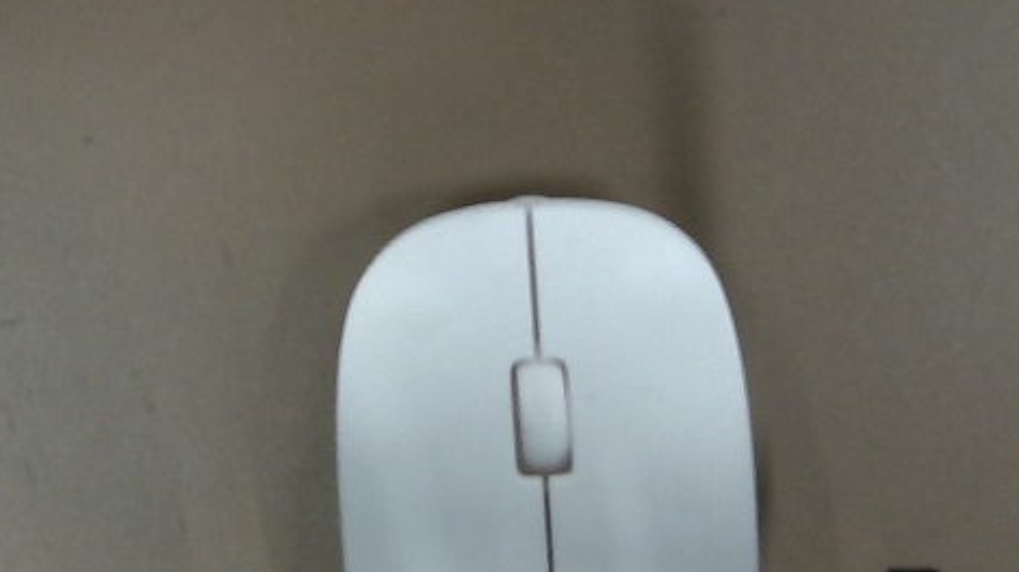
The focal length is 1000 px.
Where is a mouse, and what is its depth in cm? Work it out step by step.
Pixel: (547, 482)
Edges: (339, 481), (753, 473)
Apparent size = √((753 − 339)² + (481 − 473)²) = 414 px
Physical size ≈ 5.6 cm
Distance = focal length × physical size / apparent size = 1000 × 5.6 / 414 = 13.5 cm
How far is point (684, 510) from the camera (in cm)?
13.6
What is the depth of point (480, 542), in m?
0.137
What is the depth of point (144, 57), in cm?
14.5
